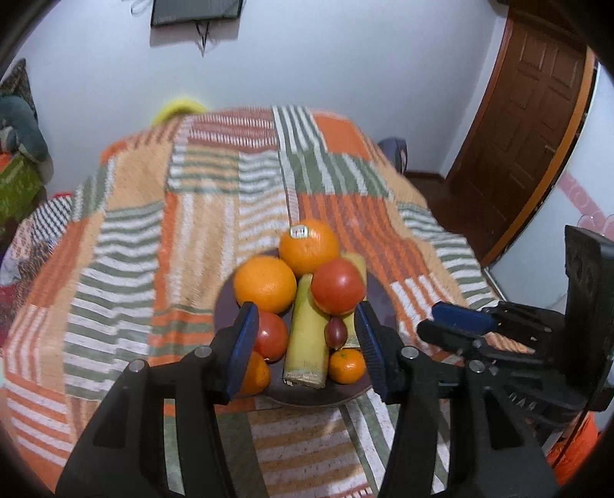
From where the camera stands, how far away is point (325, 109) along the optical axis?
116.7 cm

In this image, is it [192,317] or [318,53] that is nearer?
[192,317]

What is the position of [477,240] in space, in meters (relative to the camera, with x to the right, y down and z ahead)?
(1.318, -0.053, 1.495)

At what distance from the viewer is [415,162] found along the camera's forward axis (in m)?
1.732

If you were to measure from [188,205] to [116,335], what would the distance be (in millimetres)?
211

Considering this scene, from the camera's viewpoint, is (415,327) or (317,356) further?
(415,327)

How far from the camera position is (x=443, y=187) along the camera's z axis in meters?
1.905

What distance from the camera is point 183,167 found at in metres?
0.328

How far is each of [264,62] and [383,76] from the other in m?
0.706

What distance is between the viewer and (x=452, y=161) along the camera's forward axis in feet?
5.769

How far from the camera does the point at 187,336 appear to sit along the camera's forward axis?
0.664 ft

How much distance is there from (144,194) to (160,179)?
0.037 meters

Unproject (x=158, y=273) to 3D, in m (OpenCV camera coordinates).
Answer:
(-0.183, 0.033, 0.246)

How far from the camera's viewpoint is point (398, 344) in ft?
0.280

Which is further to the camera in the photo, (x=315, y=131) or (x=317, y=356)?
(x=315, y=131)

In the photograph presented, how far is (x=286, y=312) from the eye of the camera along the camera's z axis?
24.1 centimetres

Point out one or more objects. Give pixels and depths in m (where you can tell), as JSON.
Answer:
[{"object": "striped patchwork cloth", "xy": [213, 199], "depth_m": 0.337}, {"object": "panelled wooden door", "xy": [529, 126]}, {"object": "mounted screen", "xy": [195, 11]}]

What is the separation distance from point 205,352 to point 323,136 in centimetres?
50.2
